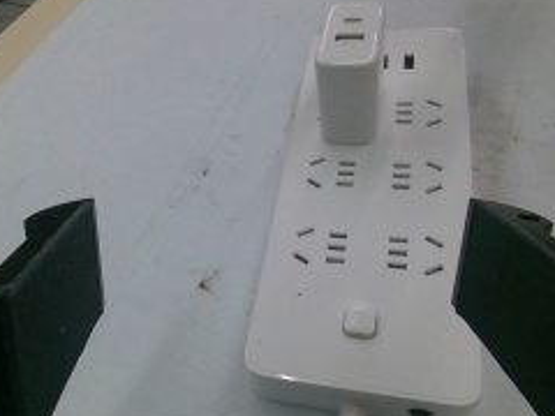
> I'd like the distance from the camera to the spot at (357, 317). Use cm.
Roughly 19.7 centimeters
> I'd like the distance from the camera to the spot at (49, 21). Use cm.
Roughly 43.9 centimeters
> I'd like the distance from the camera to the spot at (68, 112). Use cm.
Roughly 34.9 centimeters
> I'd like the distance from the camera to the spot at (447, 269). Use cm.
Roughly 20.8 centimeters
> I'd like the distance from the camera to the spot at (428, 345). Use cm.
Roughly 18.9 centimeters
